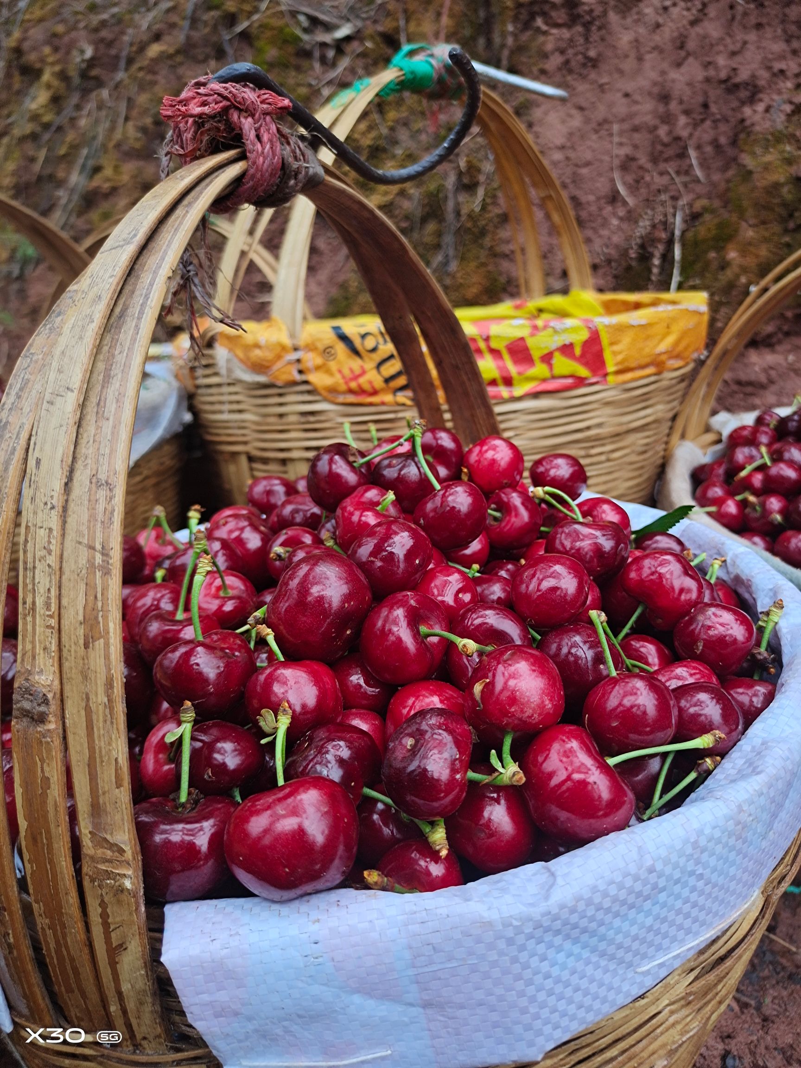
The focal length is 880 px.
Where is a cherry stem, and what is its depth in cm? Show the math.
Pixel: (671, 747)
Edge pixels: (607, 760), (725, 736)
Apparent size = √((725 − 607)² + (760 − 736)²) = 120 px
Real size ≈ 2.8 cm
Distance from the camera = focal length × real size ÷ apparent size = 880 × 2.8 ÷ 120 = 20.5 cm
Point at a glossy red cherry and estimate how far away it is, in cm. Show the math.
Pixel: (293, 838)
Edge pixels: (231, 868), (355, 810)
Apparent size = √((355 − 231)² + (868 − 810)²) = 137 px
Real size ≈ 2.8 cm
Distance from the camera = focal length × real size ÷ apparent size = 880 × 2.8 ÷ 137 = 18.0 cm
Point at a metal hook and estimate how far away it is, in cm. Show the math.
Pixel: (342, 148)
Edge pixels: (212, 79), (466, 132)
Apparent size = √((466 − 212)² + (132 − 79)²) = 259 px
Real size ≈ 8.5 cm
Distance from the camera = focal length × real size ÷ apparent size = 880 × 8.5 ÷ 259 = 28.9 cm
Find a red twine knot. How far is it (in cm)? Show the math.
Pixel: (234, 128)
Edge pixels: (166, 96), (317, 184)
Apparent size = √((317 − 166)² + (184 − 96)²) = 175 px
Real size ≈ 4.4 cm
Distance from the camera = focal length × real size ÷ apparent size = 880 × 4.4 ÷ 175 = 22.1 cm
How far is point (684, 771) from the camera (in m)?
0.218
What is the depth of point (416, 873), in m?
0.189
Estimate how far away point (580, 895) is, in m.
0.172
